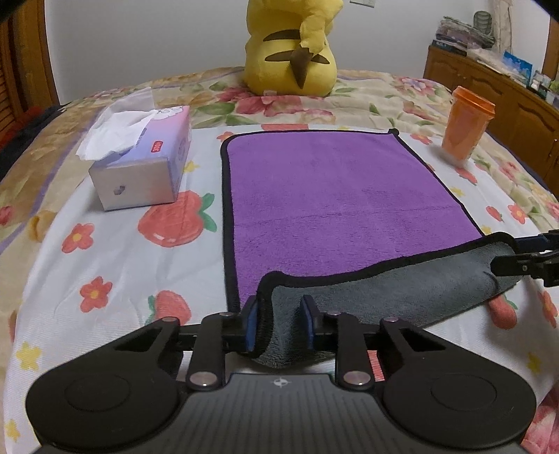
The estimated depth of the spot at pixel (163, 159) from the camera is 0.215 m.
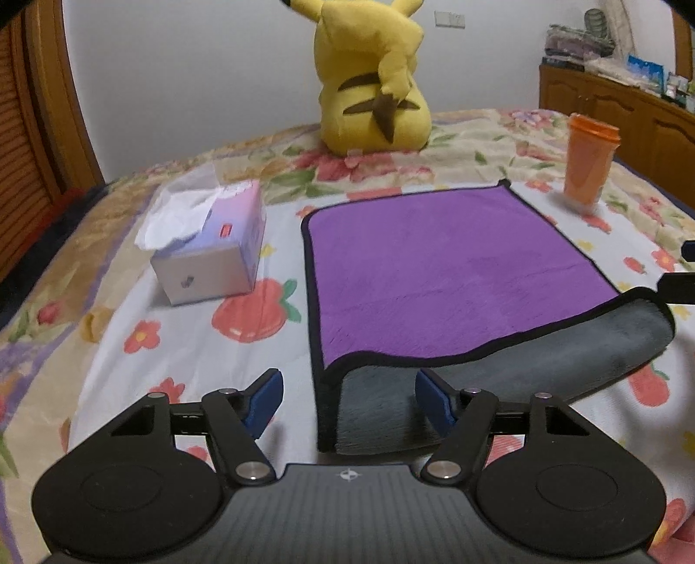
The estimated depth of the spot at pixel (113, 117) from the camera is 1.135 m.
